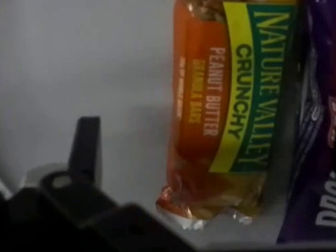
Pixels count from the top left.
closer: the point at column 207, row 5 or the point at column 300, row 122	the point at column 207, row 5
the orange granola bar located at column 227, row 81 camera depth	0.176 m
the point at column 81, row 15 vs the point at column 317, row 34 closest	the point at column 317, row 34
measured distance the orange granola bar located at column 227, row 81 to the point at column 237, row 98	0.007 m
